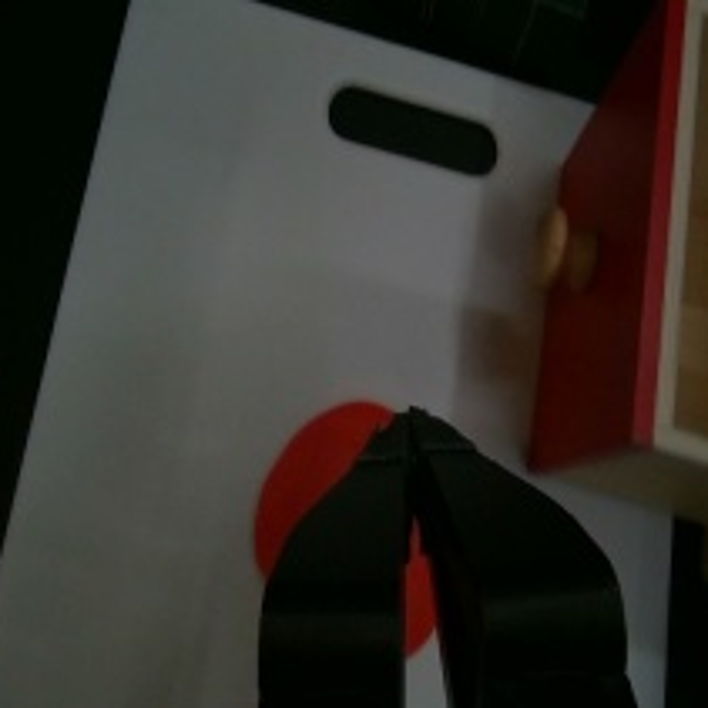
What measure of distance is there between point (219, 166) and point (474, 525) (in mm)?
203

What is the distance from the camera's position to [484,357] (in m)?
0.240

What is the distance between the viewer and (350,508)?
9.2cm

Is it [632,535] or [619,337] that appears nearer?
[619,337]

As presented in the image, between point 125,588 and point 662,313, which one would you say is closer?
point 662,313

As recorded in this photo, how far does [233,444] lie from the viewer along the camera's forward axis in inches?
8.95

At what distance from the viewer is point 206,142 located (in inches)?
9.90

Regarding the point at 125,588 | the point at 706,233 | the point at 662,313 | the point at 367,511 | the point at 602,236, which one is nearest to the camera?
the point at 367,511

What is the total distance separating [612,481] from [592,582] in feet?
0.468

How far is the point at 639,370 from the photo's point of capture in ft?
0.469

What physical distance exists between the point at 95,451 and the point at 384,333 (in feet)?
0.422

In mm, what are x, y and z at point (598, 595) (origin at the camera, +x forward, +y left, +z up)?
(69, -34, -25)

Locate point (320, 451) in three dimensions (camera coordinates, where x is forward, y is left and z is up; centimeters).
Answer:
(22.2, 1.4, -3.1)

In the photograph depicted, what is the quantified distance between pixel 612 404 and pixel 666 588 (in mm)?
114

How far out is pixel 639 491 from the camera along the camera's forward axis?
0.657 feet

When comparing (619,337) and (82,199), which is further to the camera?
(82,199)

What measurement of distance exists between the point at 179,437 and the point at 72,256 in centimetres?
7.8

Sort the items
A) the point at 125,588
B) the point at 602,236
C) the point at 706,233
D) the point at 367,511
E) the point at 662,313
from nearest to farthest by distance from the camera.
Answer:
1. the point at 367,511
2. the point at 662,313
3. the point at 602,236
4. the point at 125,588
5. the point at 706,233

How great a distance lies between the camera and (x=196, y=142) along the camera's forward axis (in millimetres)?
251

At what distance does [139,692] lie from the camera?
0.208m

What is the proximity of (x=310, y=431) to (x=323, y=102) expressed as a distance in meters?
0.121

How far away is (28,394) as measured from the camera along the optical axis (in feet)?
0.750

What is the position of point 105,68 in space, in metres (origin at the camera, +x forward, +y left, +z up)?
(0.258, 0.118, 0.102)
